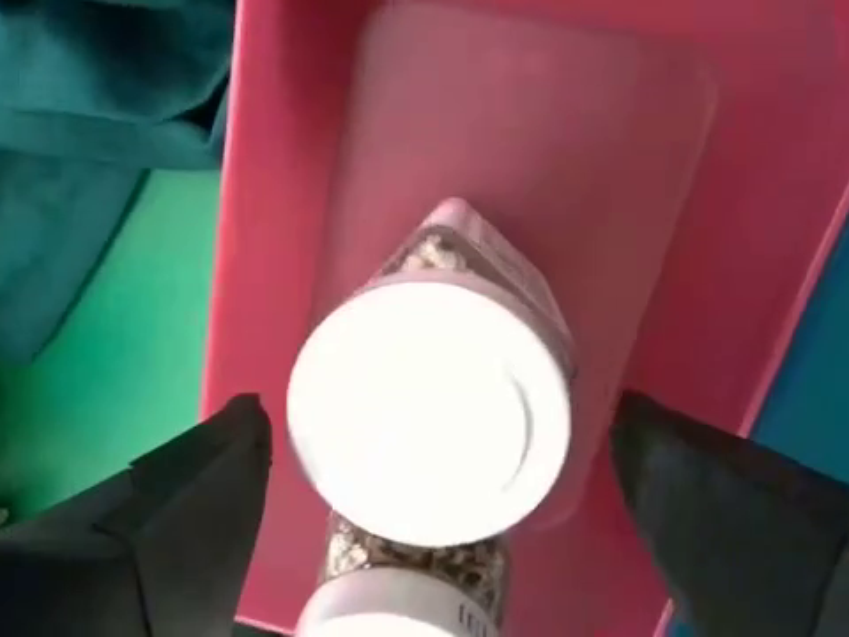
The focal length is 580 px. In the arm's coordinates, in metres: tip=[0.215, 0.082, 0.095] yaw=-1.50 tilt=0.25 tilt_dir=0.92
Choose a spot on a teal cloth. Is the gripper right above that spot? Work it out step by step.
Teal cloth: at (2, 107)
Going straight down, the gripper lands at: (440, 424)
Error right in the image ≈ -0.132 m
Error up in the image ≈ 0.071 m
Image right, in the arm's axes = (cos(yaw), sin(yaw)) = (cos(-1.50), sin(-1.50)) = (0.071, -0.997)
Image up, in the arm's axes = (-sin(yaw), cos(yaw)) = (0.997, 0.071)
Move = error right × image right + error up × image up = -0.132 × (0.071, -0.997) + 0.071 × (0.997, 0.071) = (0.061, 0.137) m
Goal = tip + move = (0.215, 0.082) + (0.061, 0.137) = (0.276, 0.219) m
Length of the move = √(0.061² + 0.137²) = 0.150 m
Lined up (within 0.02 m)? 0.150 ≥ 0.02, so no
